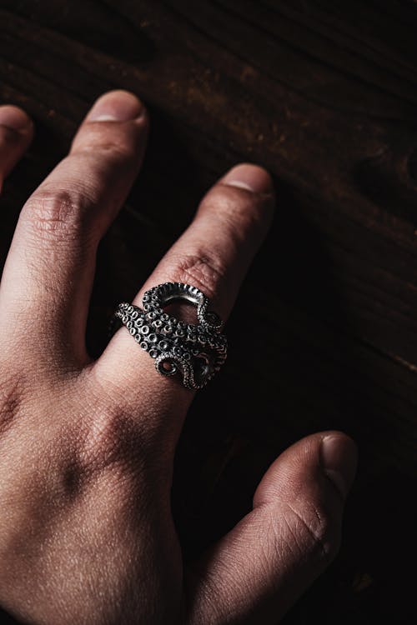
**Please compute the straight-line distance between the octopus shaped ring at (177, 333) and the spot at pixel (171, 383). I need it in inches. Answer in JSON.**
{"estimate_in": 0.5}

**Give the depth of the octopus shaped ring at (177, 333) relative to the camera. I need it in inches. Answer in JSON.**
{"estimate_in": 8.4}

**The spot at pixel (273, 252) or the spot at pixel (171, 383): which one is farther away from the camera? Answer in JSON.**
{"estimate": "spot at pixel (273, 252)"}

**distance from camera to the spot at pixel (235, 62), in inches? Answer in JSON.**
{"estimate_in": 9.5}

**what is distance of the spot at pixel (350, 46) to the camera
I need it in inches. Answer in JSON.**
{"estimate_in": 9.3}

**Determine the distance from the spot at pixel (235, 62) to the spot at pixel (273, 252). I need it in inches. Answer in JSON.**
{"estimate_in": 2.0}

